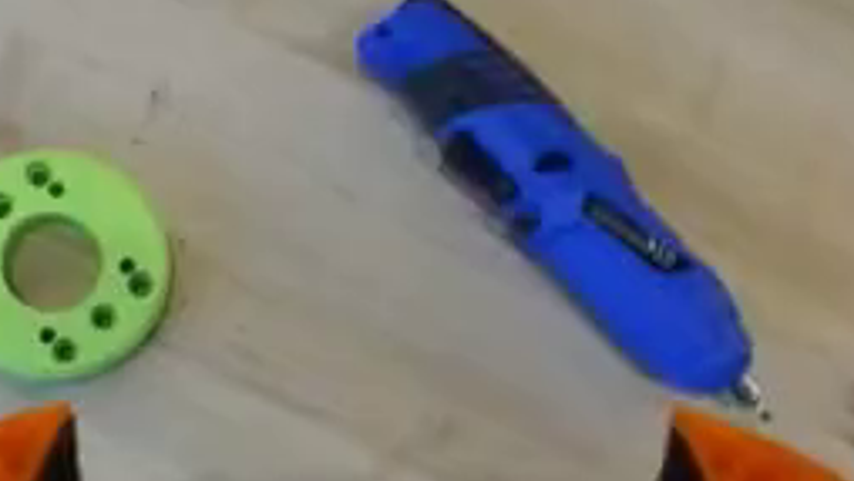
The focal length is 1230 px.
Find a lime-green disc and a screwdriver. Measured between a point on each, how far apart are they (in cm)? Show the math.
Lime-green disc: pixel (52, 260), depth ≈ 49.3 cm
Screwdriver: pixel (553, 196), depth ≈ 49.0 cm
Gap in the image plane ≈ 20.2 cm
Depth gap = 49.3 - 49.0 = 0.3 cm
Distance = √(gap in the image plane² + depth gap²) = √(20.2² + 0.3²) = 20.2 cm
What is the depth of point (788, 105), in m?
0.56
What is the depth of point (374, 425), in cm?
51.4
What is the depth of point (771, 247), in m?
0.55
